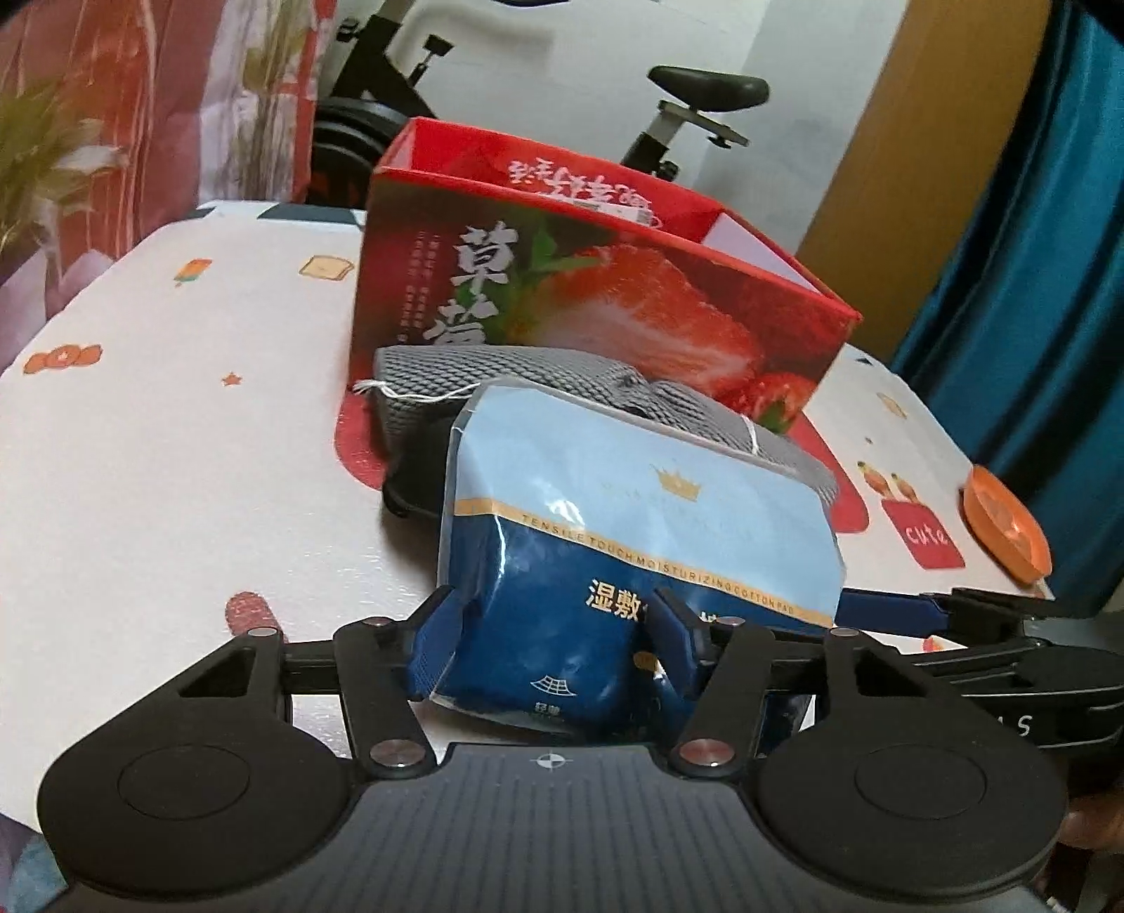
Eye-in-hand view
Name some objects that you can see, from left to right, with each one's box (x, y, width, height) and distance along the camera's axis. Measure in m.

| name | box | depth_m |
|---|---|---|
| exercise bike | [306, 0, 464, 208] | 0.752 |
| red strawberry box | [351, 119, 510, 312] | 0.230 |

